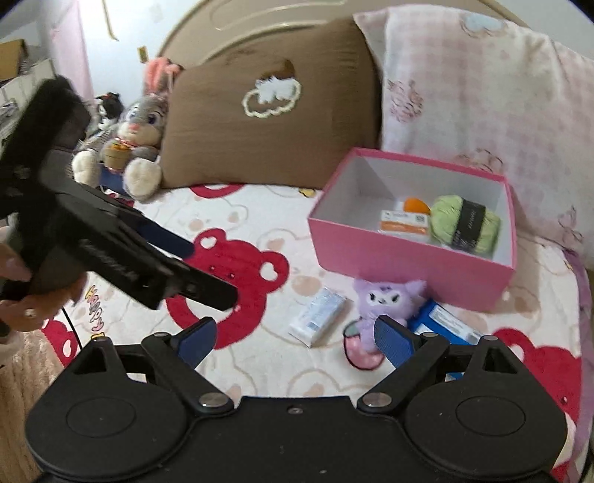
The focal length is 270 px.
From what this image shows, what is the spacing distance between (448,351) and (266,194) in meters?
0.572

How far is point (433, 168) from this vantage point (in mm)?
418

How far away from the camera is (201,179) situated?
691mm

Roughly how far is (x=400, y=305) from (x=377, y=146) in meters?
0.335

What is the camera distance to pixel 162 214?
26.49 inches

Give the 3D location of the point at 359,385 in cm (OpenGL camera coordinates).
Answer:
(8.0, -15.9, -31.4)

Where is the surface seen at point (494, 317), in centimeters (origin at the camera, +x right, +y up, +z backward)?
(28.8, -8.6, -31.9)

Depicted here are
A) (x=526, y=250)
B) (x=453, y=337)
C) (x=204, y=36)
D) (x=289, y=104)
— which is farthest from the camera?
(x=204, y=36)

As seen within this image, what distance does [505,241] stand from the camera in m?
0.317

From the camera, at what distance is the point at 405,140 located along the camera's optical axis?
1.403ft

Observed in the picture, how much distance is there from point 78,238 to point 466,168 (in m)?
0.500

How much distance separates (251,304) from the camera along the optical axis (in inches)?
17.09

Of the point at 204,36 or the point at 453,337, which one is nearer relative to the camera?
the point at 453,337

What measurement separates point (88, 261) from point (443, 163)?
1.588 feet

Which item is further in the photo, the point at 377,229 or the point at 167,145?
the point at 167,145

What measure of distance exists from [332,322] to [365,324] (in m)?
0.058

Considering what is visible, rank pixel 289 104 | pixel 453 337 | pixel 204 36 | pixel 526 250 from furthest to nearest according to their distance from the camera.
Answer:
1. pixel 204 36
2. pixel 289 104
3. pixel 526 250
4. pixel 453 337

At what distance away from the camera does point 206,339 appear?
11.0cm

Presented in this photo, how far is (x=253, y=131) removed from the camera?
1.804ft

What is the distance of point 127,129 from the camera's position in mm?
672

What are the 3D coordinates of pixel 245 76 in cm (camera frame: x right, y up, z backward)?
(-11.2, 40.5, -51.7)

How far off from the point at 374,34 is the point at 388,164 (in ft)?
0.822
